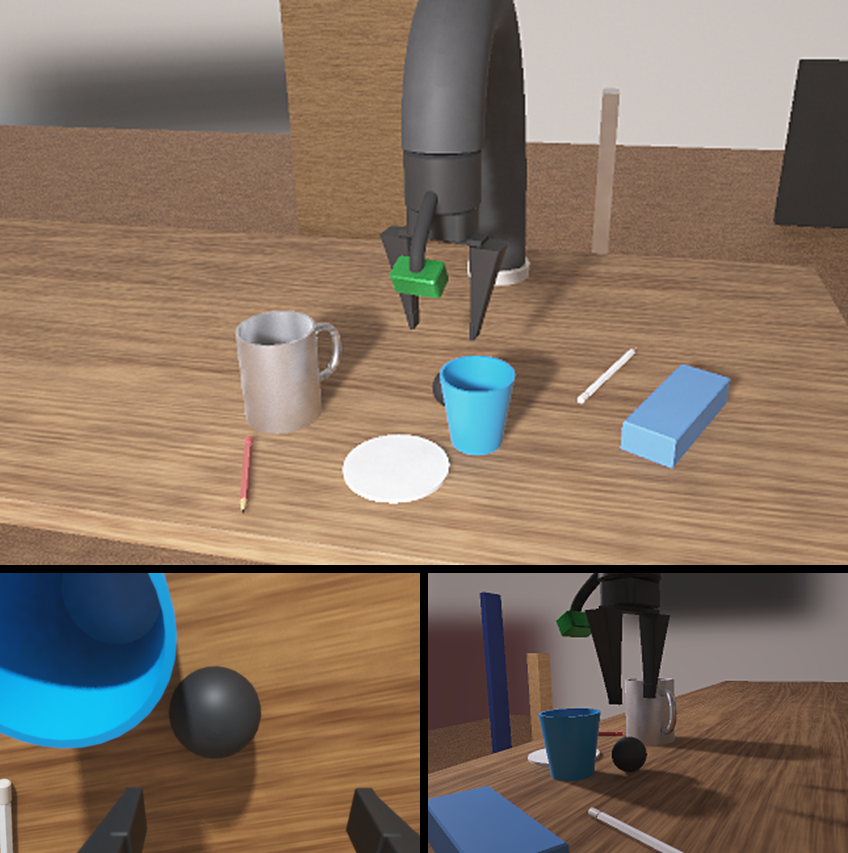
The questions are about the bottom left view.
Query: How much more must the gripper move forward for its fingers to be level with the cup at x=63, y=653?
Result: Approx. 5.8 cm.
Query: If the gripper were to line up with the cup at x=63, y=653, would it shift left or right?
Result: Confirmed: left.
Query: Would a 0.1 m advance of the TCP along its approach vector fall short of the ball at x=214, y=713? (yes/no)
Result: no
